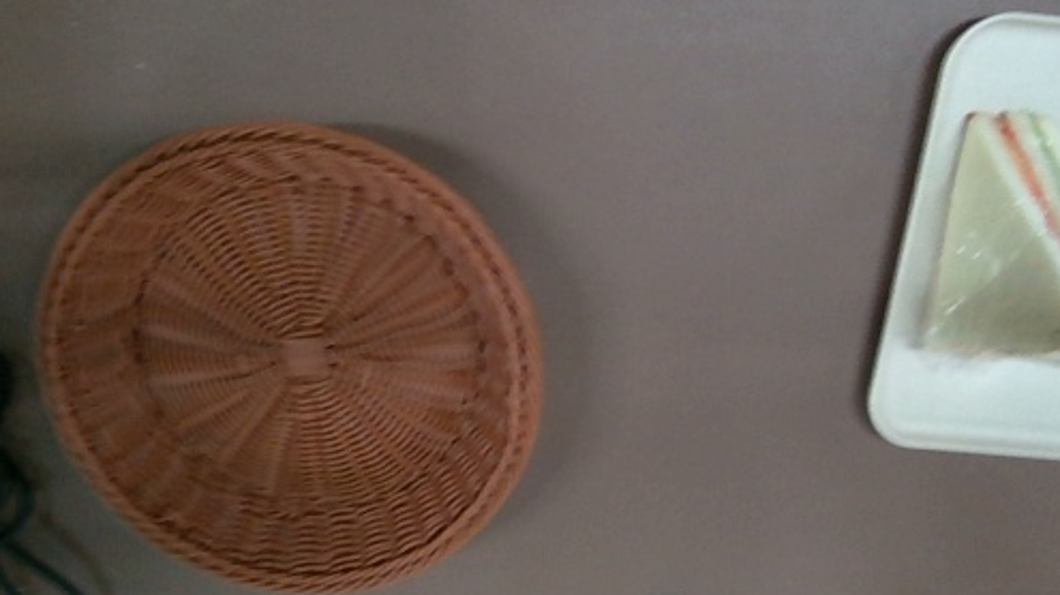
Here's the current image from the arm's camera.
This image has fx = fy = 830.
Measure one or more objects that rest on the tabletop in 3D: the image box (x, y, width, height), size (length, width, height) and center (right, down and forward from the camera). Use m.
- brown wicker basket: [41, 124, 501, 469], [0.281, 0.281, 0.057], [-0.136, 0.038, 0.505] m

